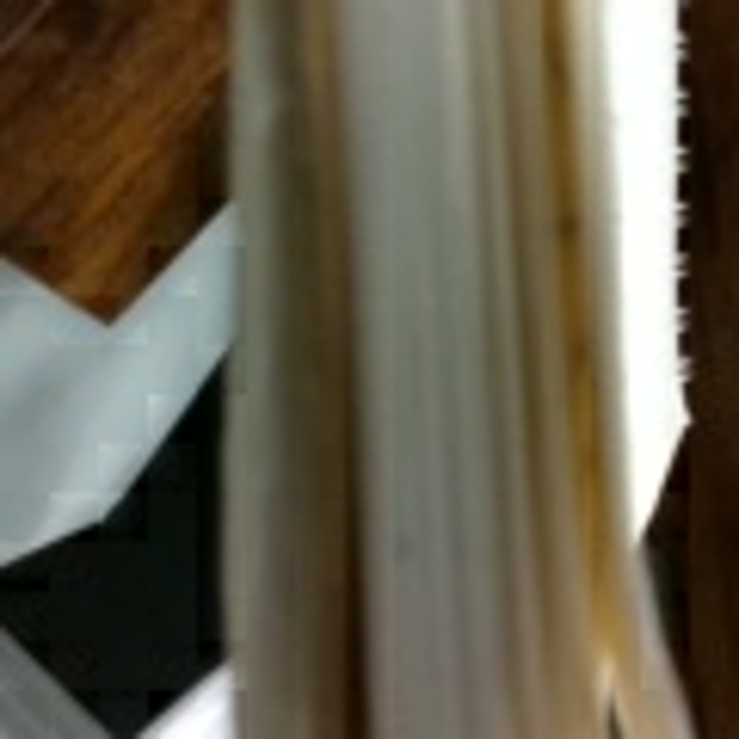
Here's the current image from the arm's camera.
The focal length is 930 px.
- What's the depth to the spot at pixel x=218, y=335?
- Roughly 52.8 centimeters.
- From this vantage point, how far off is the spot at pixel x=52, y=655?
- Roughly 62.7 centimeters.
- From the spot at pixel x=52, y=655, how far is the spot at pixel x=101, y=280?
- Roughly 37.7 centimeters.
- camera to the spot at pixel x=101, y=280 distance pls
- Roughly 34.1 centimeters.
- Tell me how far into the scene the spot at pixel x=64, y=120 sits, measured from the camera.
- Roughly 26.4 centimeters.
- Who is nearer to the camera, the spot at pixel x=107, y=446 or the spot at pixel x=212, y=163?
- The spot at pixel x=212, y=163.
